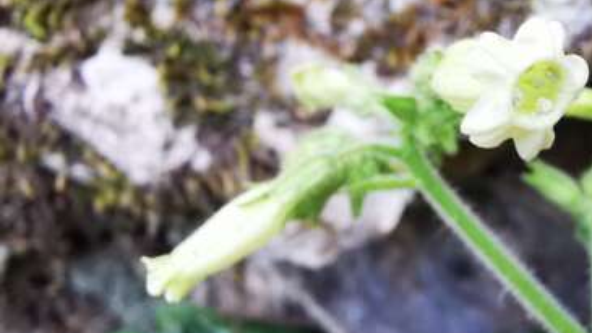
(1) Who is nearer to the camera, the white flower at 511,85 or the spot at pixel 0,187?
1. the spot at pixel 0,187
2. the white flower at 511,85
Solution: 2. the white flower at 511,85
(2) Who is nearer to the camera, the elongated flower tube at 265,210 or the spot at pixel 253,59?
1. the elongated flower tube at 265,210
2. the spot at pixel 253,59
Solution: 1. the elongated flower tube at 265,210
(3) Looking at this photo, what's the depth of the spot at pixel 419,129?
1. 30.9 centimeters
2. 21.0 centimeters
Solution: 2. 21.0 centimeters
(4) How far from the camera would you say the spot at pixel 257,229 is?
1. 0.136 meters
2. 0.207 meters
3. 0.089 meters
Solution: 2. 0.207 meters
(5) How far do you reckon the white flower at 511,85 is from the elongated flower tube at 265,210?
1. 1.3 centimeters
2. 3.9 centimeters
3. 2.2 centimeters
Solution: 2. 3.9 centimeters
